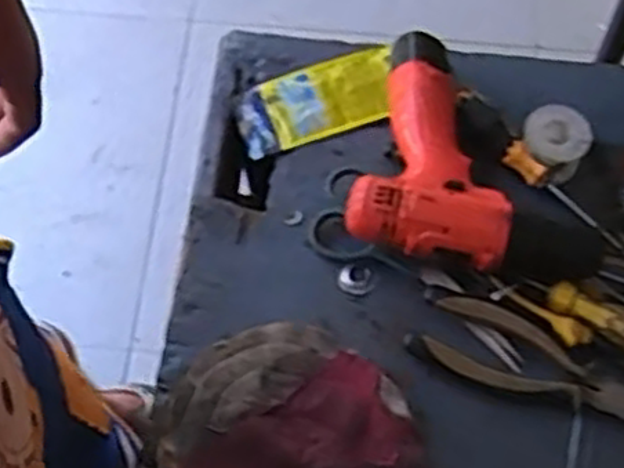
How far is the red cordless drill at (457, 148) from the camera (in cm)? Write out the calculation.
Edges: (351, 184), (602, 260)
True size ≈ 20.1 cm
Apparent size = √((602 - 351)² + (260 - 184)²) = 262 px
Focal length ≈ 930 px
Depth = focal length · true size / apparent size = 930 · 20.1 / 262 = 71.3 cm
